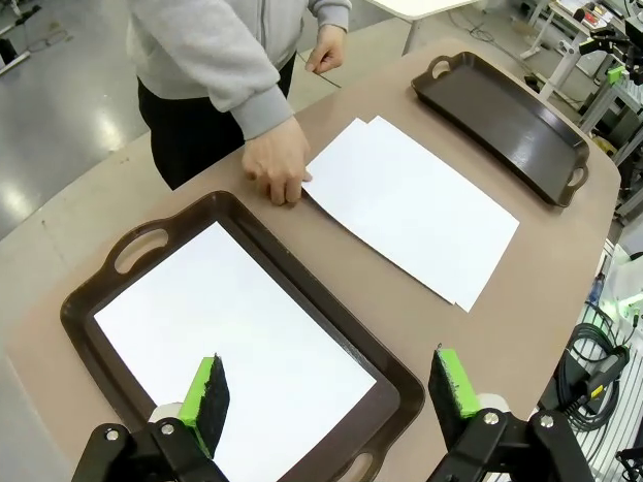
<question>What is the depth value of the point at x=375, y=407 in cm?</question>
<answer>41.0</answer>
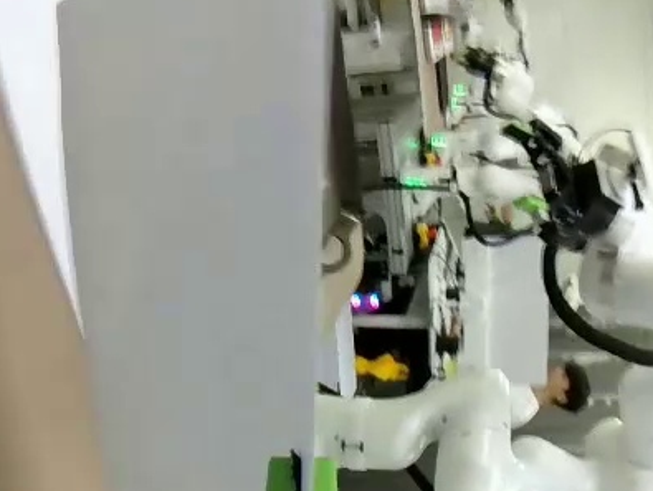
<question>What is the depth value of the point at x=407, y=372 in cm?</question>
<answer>268.4</answer>
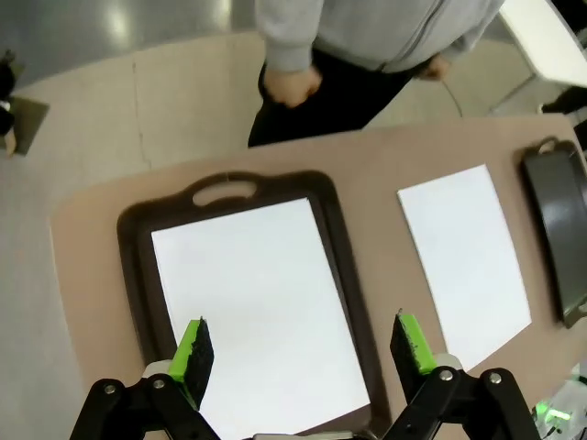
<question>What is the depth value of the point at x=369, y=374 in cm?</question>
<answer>40.7</answer>
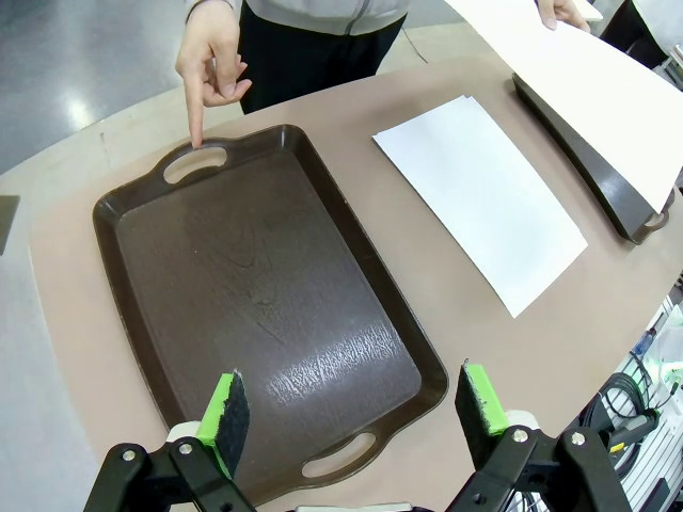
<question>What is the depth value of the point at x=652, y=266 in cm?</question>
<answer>55.0</answer>
